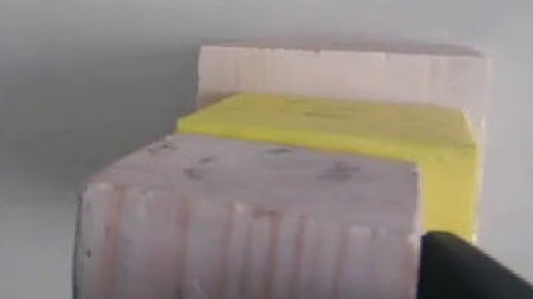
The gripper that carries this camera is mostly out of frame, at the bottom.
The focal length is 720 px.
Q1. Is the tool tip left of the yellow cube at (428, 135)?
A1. Yep.

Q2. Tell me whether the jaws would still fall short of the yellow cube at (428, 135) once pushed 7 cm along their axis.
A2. Nope.

